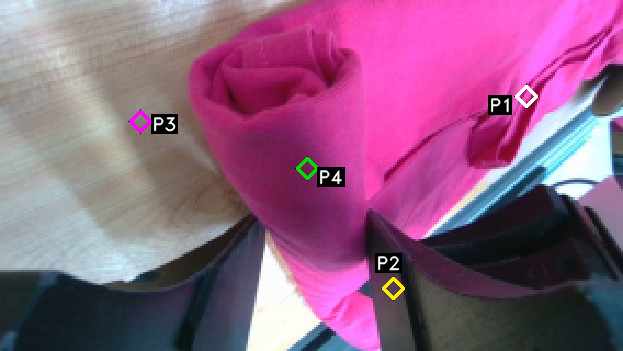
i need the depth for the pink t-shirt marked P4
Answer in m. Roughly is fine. 0.10
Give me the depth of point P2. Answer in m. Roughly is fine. 0.10
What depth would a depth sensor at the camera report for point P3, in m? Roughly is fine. 0.10
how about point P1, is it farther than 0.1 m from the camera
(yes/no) Yes
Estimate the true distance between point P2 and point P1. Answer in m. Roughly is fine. 0.23
